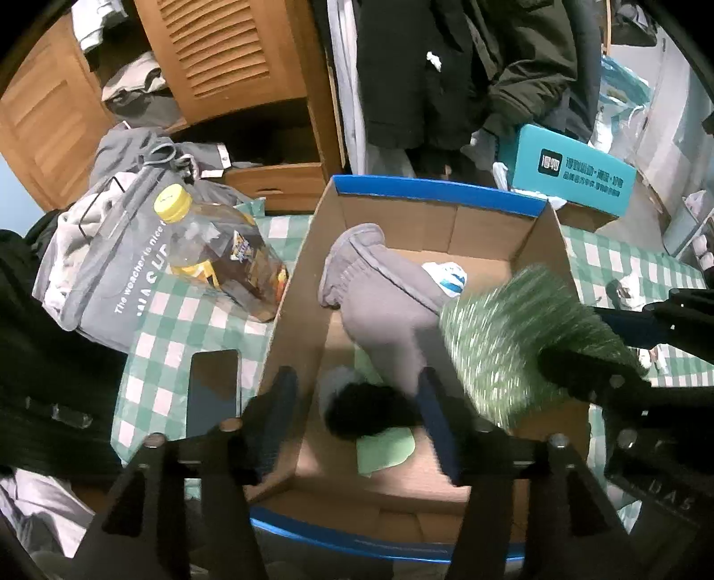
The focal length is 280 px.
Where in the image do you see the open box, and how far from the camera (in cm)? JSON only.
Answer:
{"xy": [527, 232], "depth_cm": 25.5}

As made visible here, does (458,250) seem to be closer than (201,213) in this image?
No

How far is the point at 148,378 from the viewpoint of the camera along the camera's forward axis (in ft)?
0.971

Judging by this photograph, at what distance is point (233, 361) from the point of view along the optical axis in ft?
0.999

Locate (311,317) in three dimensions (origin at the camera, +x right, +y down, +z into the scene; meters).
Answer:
(-0.041, 0.016, 0.255)

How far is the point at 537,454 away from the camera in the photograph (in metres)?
0.061

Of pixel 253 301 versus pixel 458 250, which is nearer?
pixel 253 301

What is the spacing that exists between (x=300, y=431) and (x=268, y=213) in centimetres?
81.4

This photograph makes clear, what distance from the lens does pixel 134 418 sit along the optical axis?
26.7 cm

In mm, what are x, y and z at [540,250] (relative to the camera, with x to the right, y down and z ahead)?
(191, -52, 233)

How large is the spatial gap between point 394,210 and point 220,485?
0.284 meters

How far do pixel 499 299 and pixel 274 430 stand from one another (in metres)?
0.111

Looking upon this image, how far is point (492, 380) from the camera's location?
12.1 cm

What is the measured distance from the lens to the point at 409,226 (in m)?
0.302

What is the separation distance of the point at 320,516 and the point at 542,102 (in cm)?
65.3

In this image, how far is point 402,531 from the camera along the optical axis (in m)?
0.152

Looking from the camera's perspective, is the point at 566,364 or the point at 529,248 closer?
the point at 566,364

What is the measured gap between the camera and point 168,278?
37.1cm
